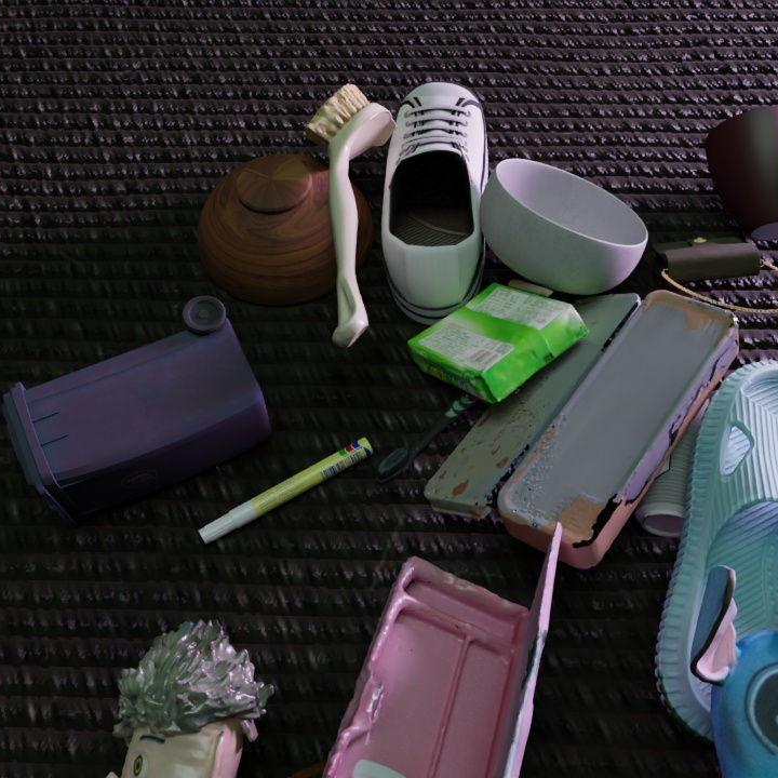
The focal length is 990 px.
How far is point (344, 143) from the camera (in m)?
0.71
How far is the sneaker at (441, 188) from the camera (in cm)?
81.2
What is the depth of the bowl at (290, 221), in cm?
81.0
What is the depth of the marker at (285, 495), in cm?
70.2
